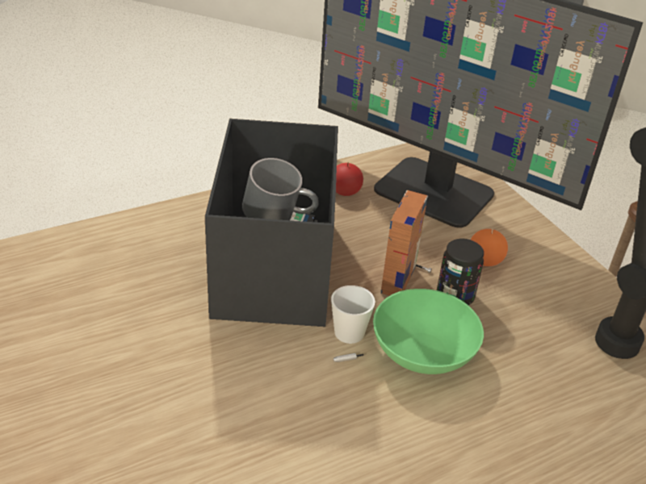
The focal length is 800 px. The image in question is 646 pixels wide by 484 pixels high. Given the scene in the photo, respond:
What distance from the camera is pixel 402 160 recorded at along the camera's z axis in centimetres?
178.6

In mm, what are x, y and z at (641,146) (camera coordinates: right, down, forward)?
(467, -140, 1179)

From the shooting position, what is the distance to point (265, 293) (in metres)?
1.331

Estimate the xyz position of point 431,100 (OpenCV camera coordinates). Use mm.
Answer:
(215, -280, 1590)

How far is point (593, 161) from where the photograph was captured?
4.786 feet

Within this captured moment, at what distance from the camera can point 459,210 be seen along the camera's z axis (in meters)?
1.648

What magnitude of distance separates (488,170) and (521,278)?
0.234 meters

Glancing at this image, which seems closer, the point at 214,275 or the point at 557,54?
the point at 214,275

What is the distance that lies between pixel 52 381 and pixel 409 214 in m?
0.635

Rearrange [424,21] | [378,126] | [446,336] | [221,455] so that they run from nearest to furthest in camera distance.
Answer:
[221,455] < [446,336] < [424,21] < [378,126]

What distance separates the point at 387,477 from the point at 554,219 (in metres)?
1.908

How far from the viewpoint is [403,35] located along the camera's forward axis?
1553mm

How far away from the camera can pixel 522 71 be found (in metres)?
1.449

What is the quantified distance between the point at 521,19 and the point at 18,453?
107.0 centimetres

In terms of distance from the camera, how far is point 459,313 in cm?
136.5

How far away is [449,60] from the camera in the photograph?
59.92 inches

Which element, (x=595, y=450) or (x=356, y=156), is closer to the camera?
(x=595, y=450)

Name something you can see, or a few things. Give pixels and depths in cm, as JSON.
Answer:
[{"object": "box", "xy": [403, 243], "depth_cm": 136.4}, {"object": "bowl", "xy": [427, 331], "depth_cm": 137.5}, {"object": "cup", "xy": [351, 304], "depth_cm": 136.4}, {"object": "mug", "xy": [274, 182], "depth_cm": 138.3}]
